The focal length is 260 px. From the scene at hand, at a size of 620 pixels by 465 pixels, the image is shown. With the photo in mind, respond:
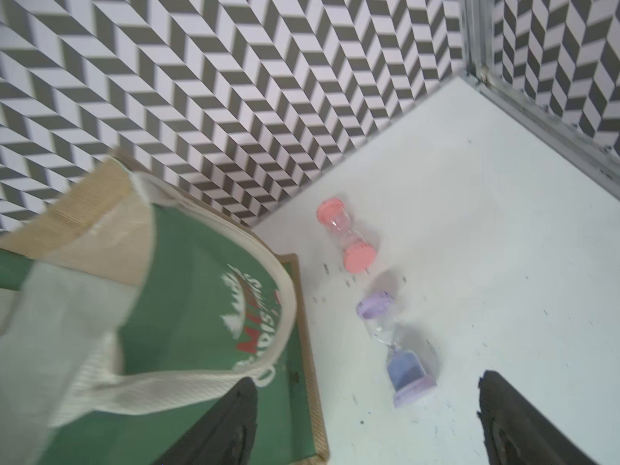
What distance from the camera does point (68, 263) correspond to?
299mm

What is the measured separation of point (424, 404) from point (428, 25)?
0.45 m

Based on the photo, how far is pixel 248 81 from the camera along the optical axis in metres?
0.36

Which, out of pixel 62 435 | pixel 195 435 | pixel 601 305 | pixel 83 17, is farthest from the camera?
pixel 83 17

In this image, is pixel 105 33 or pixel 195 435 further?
pixel 105 33

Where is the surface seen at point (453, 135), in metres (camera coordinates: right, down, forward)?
(0.210, -0.131, 0.359)

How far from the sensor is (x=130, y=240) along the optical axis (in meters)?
0.31

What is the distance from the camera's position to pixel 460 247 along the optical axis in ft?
0.93

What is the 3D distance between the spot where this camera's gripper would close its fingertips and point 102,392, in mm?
102

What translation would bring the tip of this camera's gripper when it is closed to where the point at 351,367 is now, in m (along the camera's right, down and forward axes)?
(0.031, 0.086, 0.188)

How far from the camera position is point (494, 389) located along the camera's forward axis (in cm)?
7.4

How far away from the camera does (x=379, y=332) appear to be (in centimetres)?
28.4

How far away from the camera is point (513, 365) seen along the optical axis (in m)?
0.21

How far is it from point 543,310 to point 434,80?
0.37 meters

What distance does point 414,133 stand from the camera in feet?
1.30

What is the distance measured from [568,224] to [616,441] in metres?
0.17

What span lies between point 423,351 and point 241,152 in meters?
0.36

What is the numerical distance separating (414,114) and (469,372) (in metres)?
0.36

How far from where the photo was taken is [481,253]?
26.7 cm

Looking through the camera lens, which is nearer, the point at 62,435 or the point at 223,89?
the point at 62,435

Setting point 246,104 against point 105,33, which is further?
point 246,104

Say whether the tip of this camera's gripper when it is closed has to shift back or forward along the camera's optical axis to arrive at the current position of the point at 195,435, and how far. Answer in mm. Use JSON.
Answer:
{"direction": "back", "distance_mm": 22}

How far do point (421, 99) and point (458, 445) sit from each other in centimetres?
44.7

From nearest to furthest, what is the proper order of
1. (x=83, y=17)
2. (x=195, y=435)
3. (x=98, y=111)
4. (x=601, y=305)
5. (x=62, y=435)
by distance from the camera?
(x=195, y=435), (x=62, y=435), (x=601, y=305), (x=83, y=17), (x=98, y=111)

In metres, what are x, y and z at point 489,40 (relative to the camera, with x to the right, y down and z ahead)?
(0.268, -0.268, 0.364)

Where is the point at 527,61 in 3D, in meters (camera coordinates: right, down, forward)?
(0.293, -0.215, 0.321)

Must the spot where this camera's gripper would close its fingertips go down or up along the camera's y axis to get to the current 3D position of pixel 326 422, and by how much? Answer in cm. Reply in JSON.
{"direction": "down", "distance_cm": 13.1}
